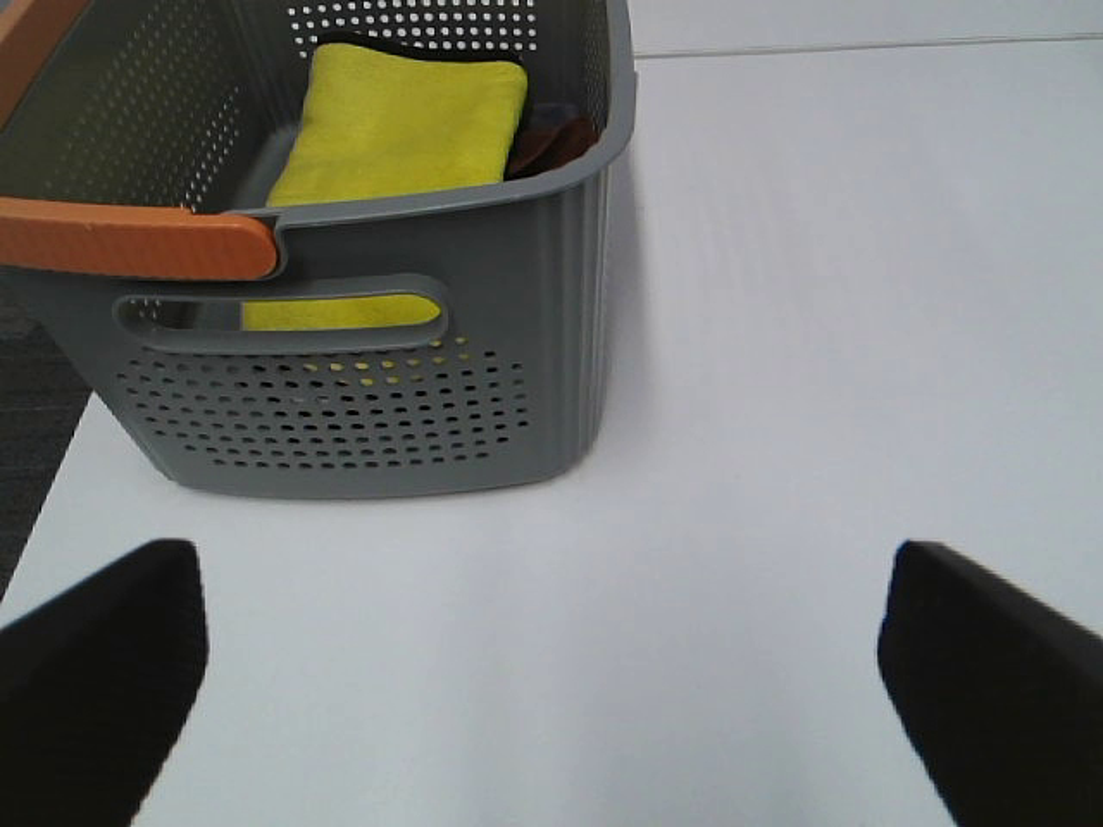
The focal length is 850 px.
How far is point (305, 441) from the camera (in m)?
0.36
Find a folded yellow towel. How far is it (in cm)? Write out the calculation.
Pixel: (405, 116)
Opposite edges: (302, 124), (511, 148)
Size in the image = √((511 - 302)² + (148 - 124)²) = 210 px
True size ≈ 13.3 cm
Depth = focal length · true size / size in the image = 850 · 13.3 / 210 = 53.8 cm
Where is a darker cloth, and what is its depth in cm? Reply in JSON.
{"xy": [555, 136], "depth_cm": 52.3}
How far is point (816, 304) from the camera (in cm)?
46.9
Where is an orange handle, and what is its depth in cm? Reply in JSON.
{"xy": [137, 238], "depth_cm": 25.6}
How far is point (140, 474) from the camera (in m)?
0.42
